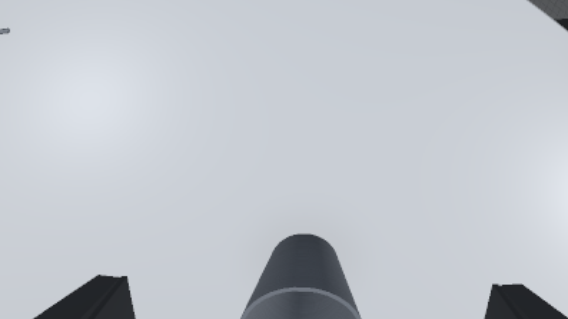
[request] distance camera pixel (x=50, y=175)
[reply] It's roughly 38.3 cm from the lens.
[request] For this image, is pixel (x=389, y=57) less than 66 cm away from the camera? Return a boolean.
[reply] true
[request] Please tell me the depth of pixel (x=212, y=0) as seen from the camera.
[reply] About 33.2 cm.
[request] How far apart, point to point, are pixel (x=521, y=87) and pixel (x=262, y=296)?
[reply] Roughly 28.1 cm in a straight line.
